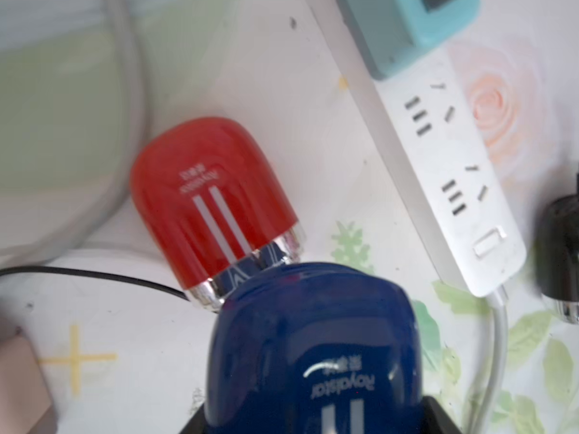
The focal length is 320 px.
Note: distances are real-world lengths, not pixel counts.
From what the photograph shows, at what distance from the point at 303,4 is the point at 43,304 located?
175 mm

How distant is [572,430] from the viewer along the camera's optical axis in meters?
0.21

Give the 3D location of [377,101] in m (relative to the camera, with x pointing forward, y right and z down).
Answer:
(0.151, 0.042, -0.050)

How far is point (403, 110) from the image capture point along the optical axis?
0.487 ft

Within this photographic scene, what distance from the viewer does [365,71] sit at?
0.489 feet

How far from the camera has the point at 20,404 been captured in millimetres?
137

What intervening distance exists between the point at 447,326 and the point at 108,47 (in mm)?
220

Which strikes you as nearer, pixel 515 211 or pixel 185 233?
pixel 185 233

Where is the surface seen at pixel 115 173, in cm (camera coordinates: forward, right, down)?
(15.4, -7.6, -1.8)

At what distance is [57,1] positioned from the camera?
0.15 metres

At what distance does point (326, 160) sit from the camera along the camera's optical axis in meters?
0.17

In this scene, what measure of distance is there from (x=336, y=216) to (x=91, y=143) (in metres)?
0.12

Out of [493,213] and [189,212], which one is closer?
[189,212]

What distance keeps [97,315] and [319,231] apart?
111 millimetres

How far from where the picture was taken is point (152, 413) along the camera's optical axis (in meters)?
0.16

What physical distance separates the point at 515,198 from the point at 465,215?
0.06 meters

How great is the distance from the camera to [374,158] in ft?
0.57

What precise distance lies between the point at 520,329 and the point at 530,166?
9.9 cm

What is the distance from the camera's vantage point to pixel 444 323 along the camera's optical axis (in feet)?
0.61

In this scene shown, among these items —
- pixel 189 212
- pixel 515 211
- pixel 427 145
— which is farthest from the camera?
pixel 515 211

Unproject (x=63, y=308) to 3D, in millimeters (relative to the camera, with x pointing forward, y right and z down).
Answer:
(155, -100, 39)

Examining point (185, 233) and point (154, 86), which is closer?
point (185, 233)

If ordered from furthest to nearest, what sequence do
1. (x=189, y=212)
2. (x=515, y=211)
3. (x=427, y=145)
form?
1. (x=515, y=211)
2. (x=427, y=145)
3. (x=189, y=212)
